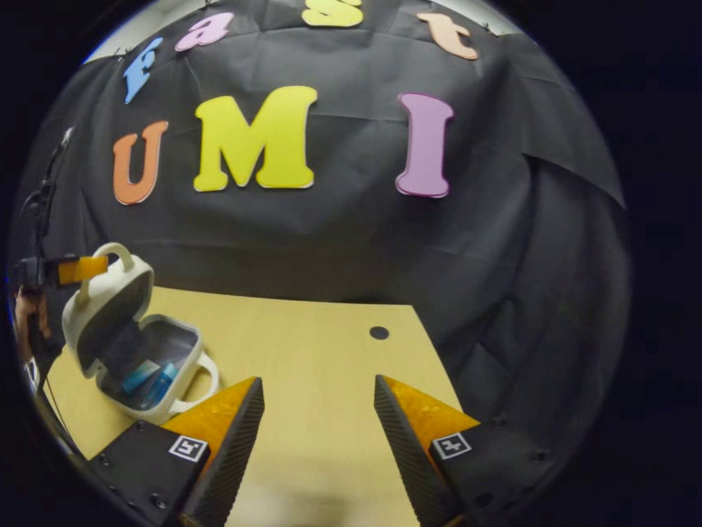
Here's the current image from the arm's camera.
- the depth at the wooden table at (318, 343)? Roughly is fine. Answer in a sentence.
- The camera is separated from the wooden table at (318, 343) by 64 cm.
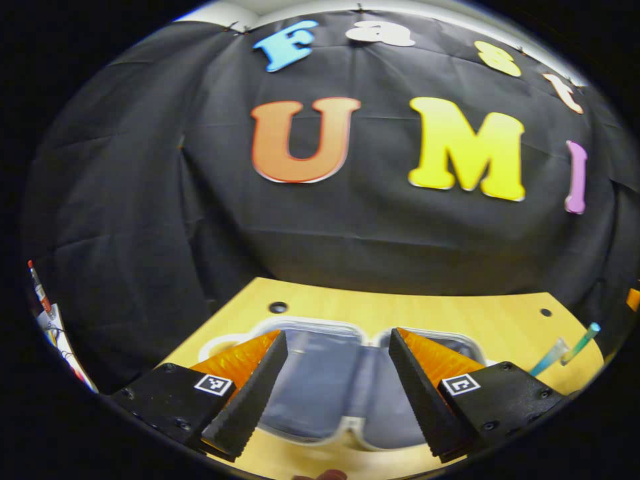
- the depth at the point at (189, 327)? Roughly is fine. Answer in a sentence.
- The camera is separated from the point at (189, 327) by 58 cm.
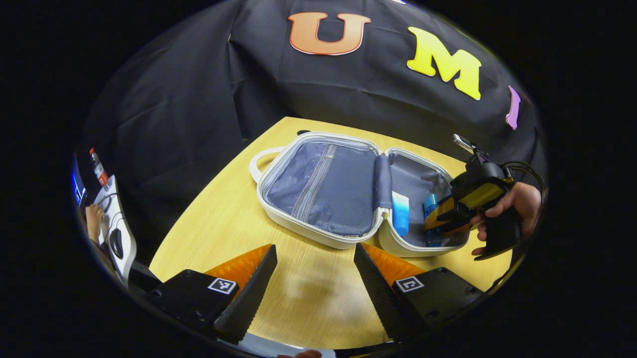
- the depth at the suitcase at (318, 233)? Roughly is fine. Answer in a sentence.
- The camera is separated from the suitcase at (318, 233) by 20 cm.
